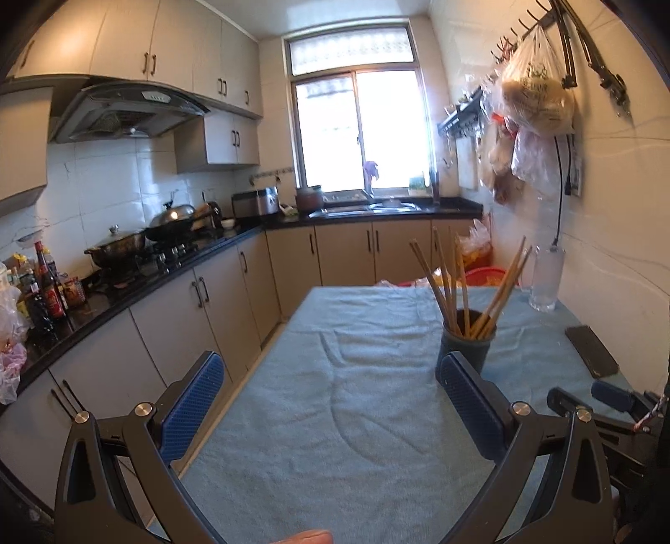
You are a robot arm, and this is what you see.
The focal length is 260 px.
What is the Euclidean distance between point 323,432 and point 292,161? In m, please. No need to be exact.
2.1

Which is more close to camera, point 436,463 or point 387,440?
point 436,463

Find the distance between point 323,432 and the camera. In m, please. No need to be exact.
0.3

Looking at this photo, what's the depth of point 344,144? In m, please. No need to be exact.
2.0

Point 459,222 and point 292,161: which is further from the camera?
point 292,161

